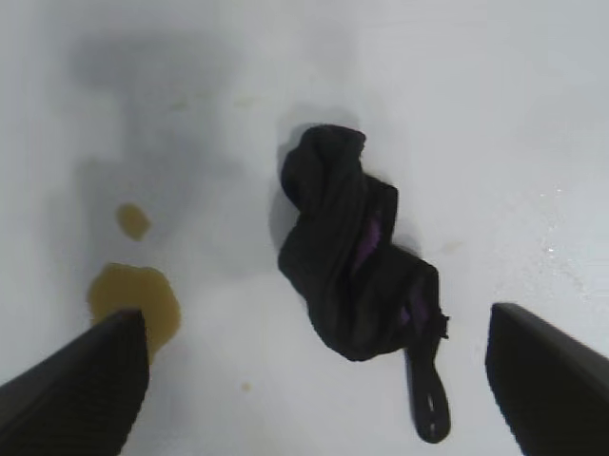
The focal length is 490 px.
Q: Does pixel (528, 280) appear closer to the camera than pixel (9, 140) in this picture?
A: yes
Q: For this image, determine the depth of pixel (141, 370).
A: The camera is 118mm from pixel (141, 370).
Q: Depth to pixel (120, 242), please.
A: I'd say 284mm.
Q: Estimate the camera's range to pixel (540, 68).
A: It's roughly 234mm from the lens.
Q: Under 200mm from the camera, pixel (8, 220)?
A: no
Q: What's the camera's distance to pixel (182, 136)?
A: Around 272mm.
Q: From pixel (9, 140), how far is pixel (540, 68)?
A: About 296mm.
